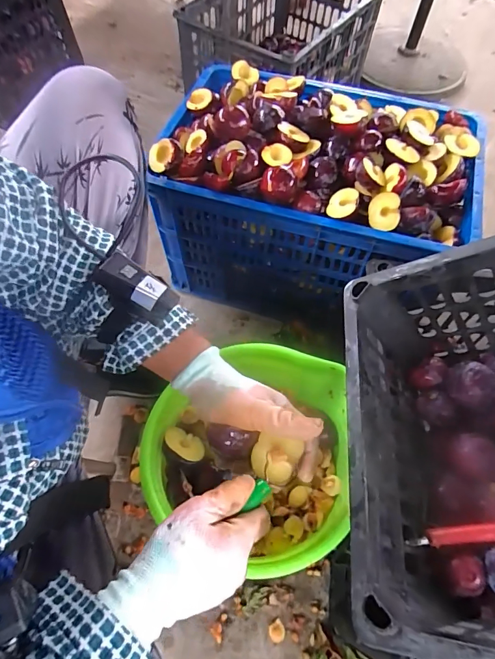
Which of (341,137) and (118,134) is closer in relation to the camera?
(118,134)

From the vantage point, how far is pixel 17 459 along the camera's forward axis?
0.292 meters

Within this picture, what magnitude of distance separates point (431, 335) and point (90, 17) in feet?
5.237

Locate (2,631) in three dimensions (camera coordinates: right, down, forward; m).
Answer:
(-0.160, 0.197, 0.252)

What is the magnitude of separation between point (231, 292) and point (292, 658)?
0.643 metres

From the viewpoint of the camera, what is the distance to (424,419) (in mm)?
514

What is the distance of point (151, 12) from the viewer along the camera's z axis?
1434 mm

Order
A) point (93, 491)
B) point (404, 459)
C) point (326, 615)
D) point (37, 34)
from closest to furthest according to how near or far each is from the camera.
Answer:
point (93, 491) < point (404, 459) < point (326, 615) < point (37, 34)

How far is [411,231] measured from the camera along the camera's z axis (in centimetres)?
58.2

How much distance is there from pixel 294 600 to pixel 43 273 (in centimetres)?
59.0

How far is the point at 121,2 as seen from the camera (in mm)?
1448

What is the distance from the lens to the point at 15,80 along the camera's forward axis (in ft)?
3.447

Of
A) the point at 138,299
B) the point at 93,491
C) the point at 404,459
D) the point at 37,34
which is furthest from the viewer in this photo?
the point at 37,34

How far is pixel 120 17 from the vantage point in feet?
4.630

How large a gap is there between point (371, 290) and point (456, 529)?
0.864 ft

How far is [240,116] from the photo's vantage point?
23.80 inches

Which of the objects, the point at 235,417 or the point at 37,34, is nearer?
the point at 235,417

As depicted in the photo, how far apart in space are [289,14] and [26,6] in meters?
0.724

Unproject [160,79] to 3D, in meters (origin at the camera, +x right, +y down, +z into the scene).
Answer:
(-0.271, -0.784, 1.227)

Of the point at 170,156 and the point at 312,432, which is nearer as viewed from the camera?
the point at 312,432

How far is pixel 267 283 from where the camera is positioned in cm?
78.4

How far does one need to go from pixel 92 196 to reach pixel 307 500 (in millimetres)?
462

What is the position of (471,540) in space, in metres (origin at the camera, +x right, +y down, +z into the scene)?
(0.229, 0.216, 0.396)
